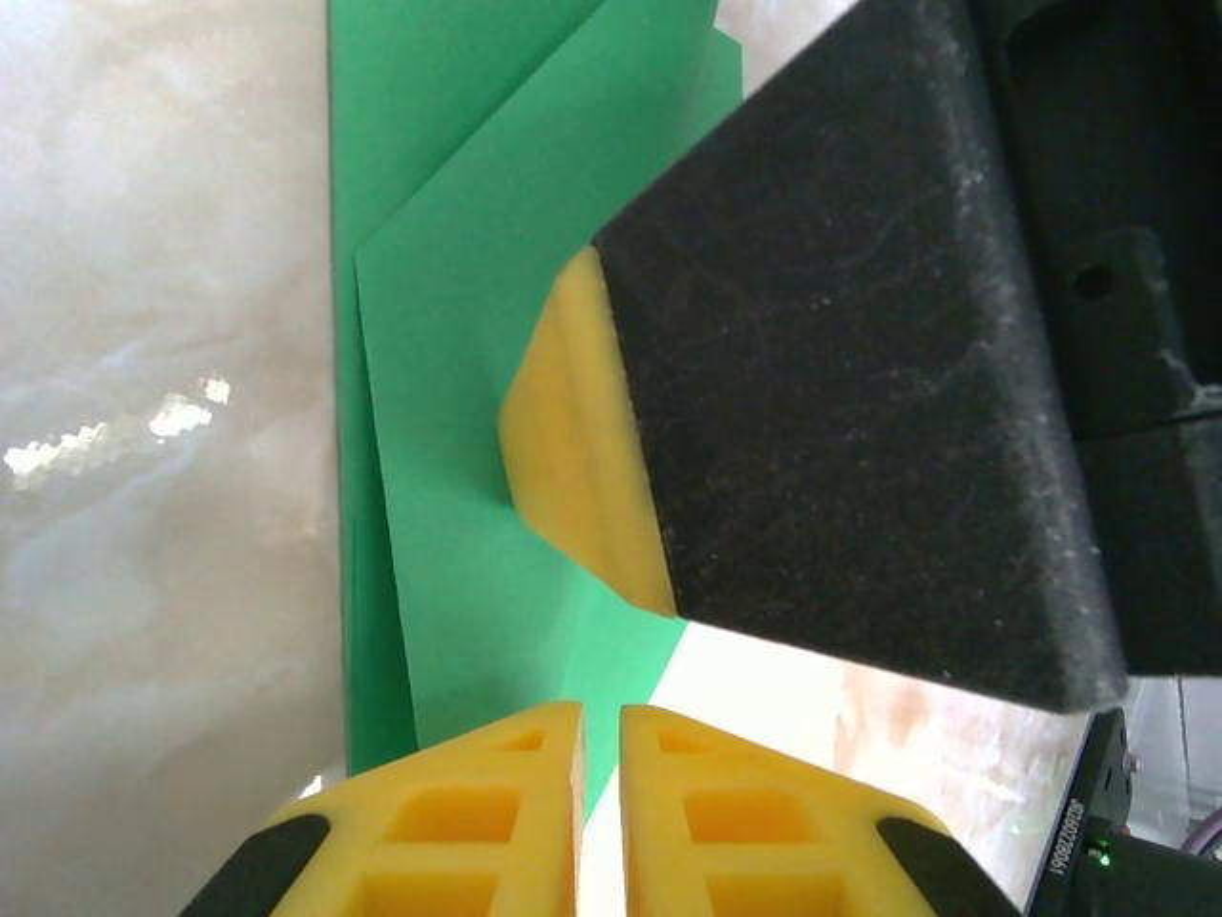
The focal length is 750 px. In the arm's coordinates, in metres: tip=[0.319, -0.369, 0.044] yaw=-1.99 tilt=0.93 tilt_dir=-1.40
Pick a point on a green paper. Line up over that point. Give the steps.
Green paper: pixel (510, 629)
Where the gripper would land: (467, 694)
Offset right in the picture ≈ 0.008 m
Offset up in the picture ≈ 0.009 m
Picture right, in the arm's axes = (cos(yaw), sin(yaw)) = (cos(-1.99), sin(-1.99)) = (-0.407, -0.913)
Picture up, in the arm's axes = (-sin(yaw), cos(yaw)) = (0.913, -0.407)
Move = offset right × picture right + offset up × picture up = 0.008 × (-0.407, -0.913) + 0.009 × (0.913, -0.407) = (0.005, -0.011) m
New position = tip + move = (0.319, -0.369) + (0.005, -0.011) = (0.324, -0.380) m
Length of the move = √(0.005² + (-0.011)²) = 0.012 m
Already lined up (within 0.02 m)? 0.012 < 0.02, so yes
